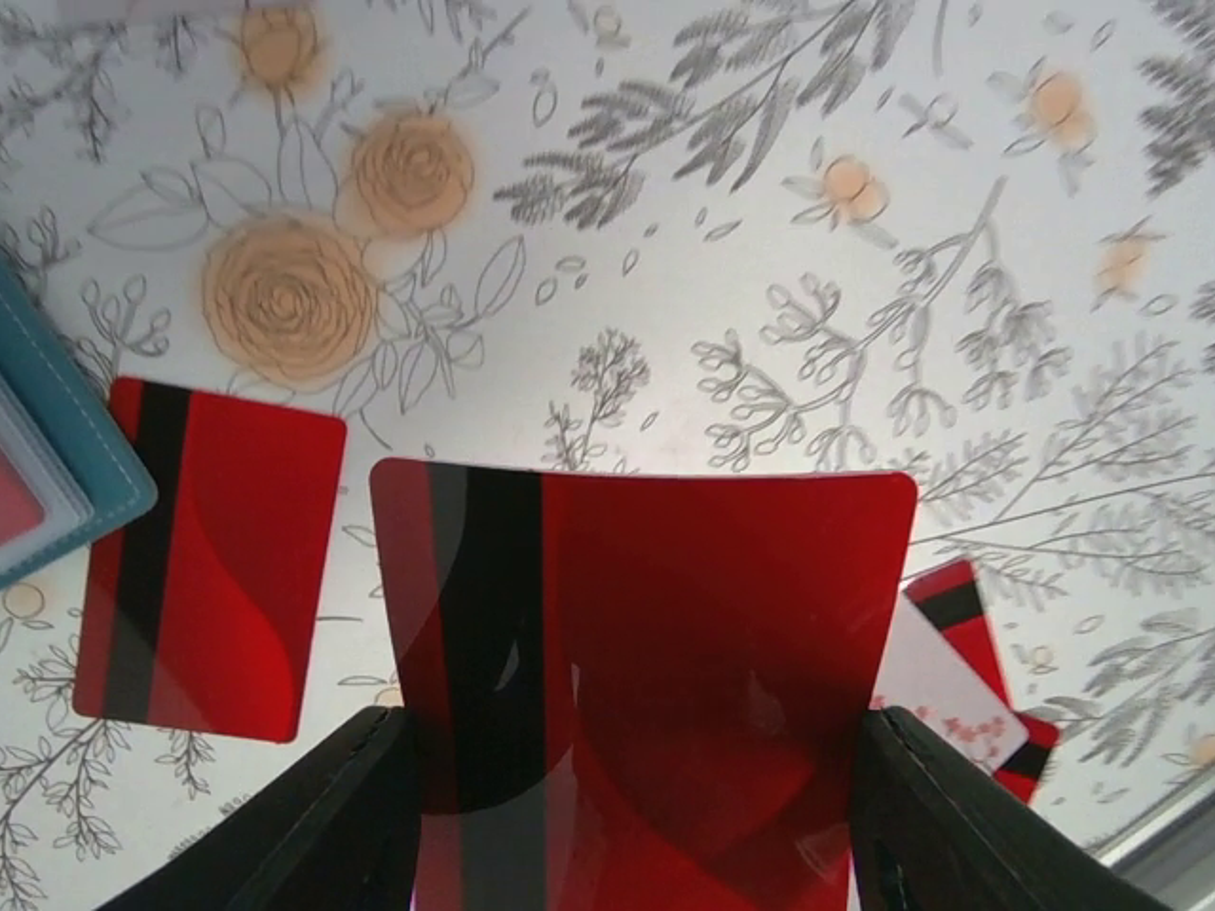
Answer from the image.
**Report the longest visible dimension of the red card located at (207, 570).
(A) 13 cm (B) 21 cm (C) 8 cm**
C

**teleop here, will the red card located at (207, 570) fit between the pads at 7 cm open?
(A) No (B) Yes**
B

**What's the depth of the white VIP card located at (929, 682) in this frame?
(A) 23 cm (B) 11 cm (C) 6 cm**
A

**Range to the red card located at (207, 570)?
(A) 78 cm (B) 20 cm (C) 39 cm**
B

